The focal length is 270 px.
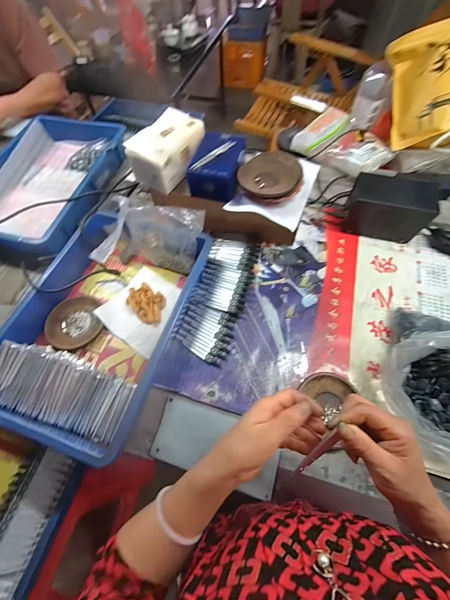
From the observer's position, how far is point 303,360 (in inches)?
19.44

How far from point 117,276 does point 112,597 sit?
490 mm

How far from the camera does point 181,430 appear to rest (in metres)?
0.442

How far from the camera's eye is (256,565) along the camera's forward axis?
23.7 cm

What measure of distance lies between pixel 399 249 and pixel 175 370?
0.554 metres

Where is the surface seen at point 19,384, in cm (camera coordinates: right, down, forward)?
(-32.9, 13.6, 42.7)

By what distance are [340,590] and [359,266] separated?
0.525m

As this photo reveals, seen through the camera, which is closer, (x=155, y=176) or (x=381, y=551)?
(x=381, y=551)

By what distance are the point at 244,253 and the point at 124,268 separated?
0.272 metres

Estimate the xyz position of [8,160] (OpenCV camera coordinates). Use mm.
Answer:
(-565, -363, 696)

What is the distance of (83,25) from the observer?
1697 millimetres

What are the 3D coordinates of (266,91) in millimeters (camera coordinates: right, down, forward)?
(205, -1035, 1327)

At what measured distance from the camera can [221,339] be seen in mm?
518

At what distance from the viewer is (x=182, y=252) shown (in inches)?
22.09

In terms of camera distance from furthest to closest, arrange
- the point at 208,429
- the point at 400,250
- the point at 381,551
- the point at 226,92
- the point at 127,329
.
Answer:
1. the point at 226,92
2. the point at 400,250
3. the point at 127,329
4. the point at 208,429
5. the point at 381,551

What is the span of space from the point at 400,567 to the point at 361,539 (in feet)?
0.108

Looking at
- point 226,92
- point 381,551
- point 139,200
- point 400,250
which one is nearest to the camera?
point 381,551

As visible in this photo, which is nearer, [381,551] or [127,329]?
[381,551]

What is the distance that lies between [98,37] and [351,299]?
1587 millimetres

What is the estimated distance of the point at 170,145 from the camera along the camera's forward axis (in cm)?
52.5

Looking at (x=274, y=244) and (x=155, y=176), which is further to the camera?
(x=274, y=244)

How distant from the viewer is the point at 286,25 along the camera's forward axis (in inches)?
60.71

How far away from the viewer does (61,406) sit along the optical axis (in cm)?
42.9
